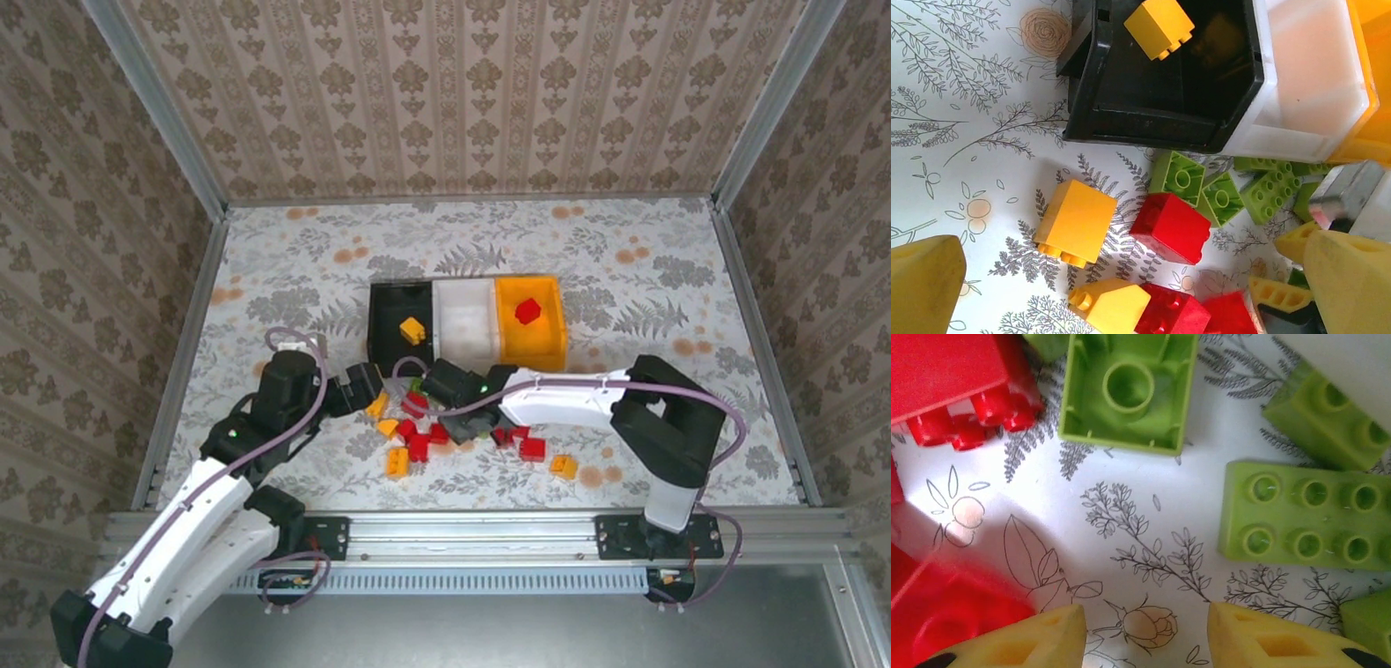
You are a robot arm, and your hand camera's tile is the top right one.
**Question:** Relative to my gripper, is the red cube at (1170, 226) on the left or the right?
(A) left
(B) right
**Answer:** B

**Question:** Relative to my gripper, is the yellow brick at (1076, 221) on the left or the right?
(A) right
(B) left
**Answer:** B

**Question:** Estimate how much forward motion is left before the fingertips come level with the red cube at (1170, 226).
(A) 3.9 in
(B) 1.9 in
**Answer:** A

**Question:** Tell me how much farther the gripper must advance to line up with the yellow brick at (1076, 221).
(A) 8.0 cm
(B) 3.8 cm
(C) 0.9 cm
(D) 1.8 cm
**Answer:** A

